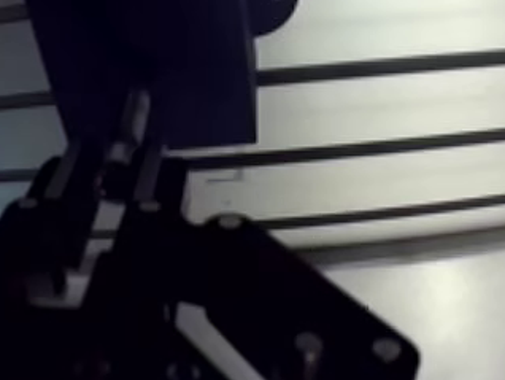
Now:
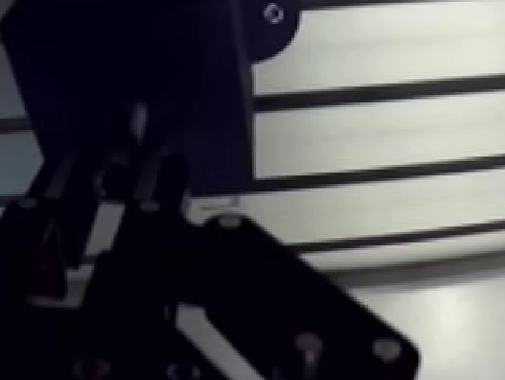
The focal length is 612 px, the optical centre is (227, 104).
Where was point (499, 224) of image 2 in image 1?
[493, 199]
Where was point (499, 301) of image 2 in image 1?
[495, 275]
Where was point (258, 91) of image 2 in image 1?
[259, 65]
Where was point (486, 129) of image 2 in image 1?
[479, 104]
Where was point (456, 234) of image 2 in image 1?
[452, 208]
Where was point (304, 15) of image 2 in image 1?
out of view
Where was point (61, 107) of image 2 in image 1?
[77, 74]
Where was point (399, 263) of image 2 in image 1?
[397, 236]
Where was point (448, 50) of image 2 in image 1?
[440, 27]
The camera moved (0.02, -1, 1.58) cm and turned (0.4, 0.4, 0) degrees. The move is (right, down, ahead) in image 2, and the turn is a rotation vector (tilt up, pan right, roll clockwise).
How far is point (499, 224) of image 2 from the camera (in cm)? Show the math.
Match in image 1: (493, 199)
Lens distortion: too large to triangulate
Depth by eye ≈ 32.7 cm
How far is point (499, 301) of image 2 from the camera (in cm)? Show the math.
Match in image 1: (495, 275)
Lens distortion: too large to triangulate
Depth by eye ≈ 34.6 cm
